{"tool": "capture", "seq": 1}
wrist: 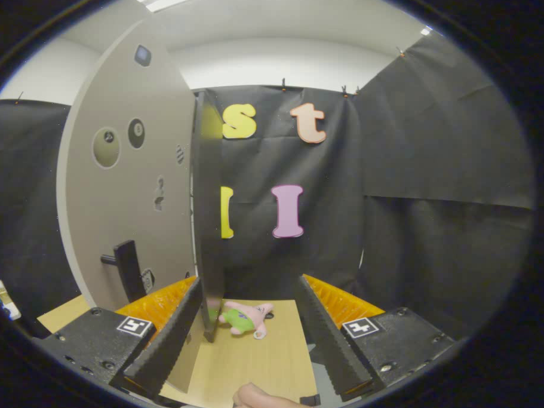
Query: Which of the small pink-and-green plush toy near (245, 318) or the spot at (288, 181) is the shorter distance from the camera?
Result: small pink-and-green plush toy near (245, 318)
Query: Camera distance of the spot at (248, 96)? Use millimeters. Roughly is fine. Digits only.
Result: 889
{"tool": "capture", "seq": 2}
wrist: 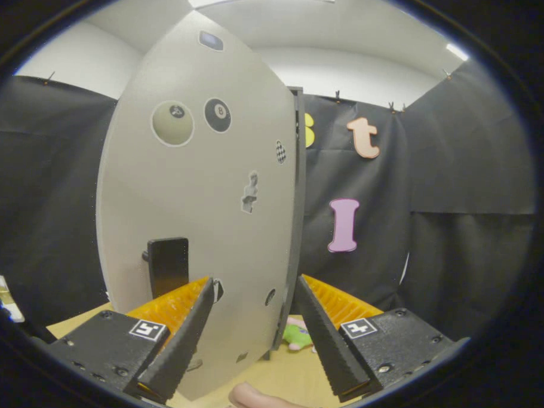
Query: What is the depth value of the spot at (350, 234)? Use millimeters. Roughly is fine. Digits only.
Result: 898
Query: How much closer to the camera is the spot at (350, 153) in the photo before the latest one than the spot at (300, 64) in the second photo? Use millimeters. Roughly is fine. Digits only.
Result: 138
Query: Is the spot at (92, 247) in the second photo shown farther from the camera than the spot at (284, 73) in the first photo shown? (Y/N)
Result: N.
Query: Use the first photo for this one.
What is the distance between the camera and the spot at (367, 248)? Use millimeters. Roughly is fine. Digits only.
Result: 898
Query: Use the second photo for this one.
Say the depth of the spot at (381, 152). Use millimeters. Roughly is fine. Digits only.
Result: 867
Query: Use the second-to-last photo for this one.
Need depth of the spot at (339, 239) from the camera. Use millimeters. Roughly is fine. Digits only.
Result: 948
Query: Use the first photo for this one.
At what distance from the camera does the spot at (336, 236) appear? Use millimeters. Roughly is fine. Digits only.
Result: 948
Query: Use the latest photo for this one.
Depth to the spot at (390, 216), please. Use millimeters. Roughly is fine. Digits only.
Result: 862
